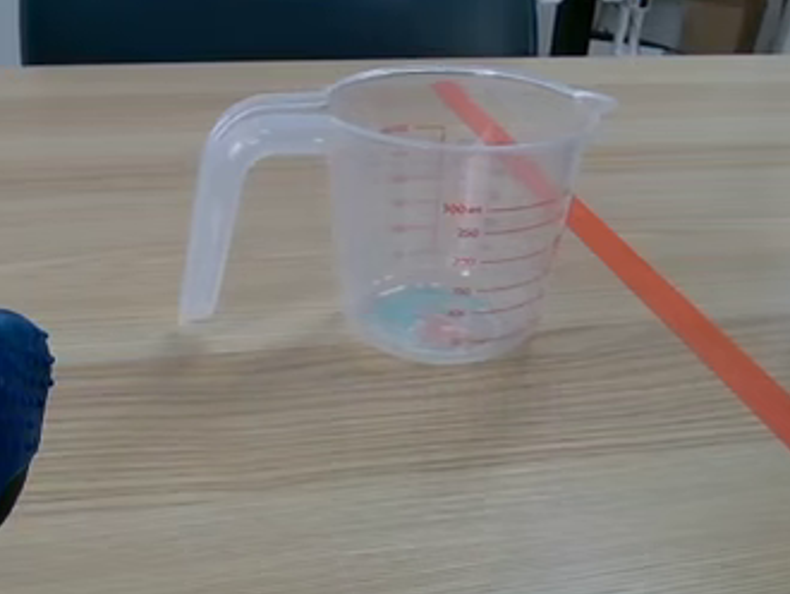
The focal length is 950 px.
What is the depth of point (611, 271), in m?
0.41
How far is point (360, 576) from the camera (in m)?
0.25
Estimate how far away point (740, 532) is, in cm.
26.9
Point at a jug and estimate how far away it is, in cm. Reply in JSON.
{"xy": [456, 161], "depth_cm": 27.8}
